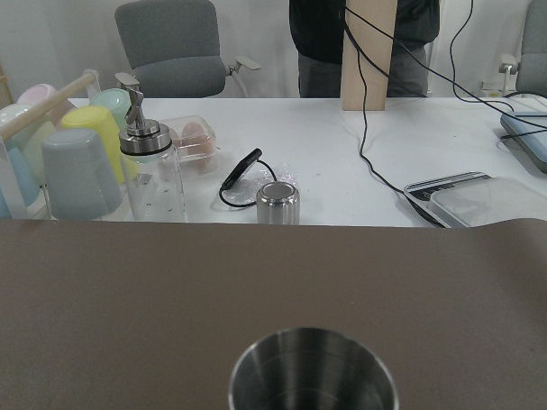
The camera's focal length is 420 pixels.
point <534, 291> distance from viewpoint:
12.4 inches
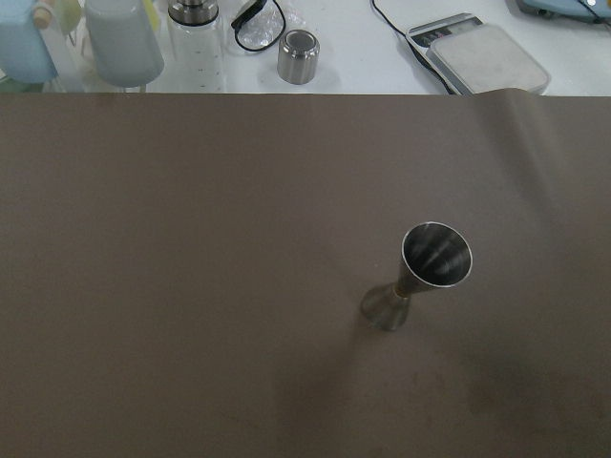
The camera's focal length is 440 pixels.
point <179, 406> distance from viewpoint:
13.3 inches
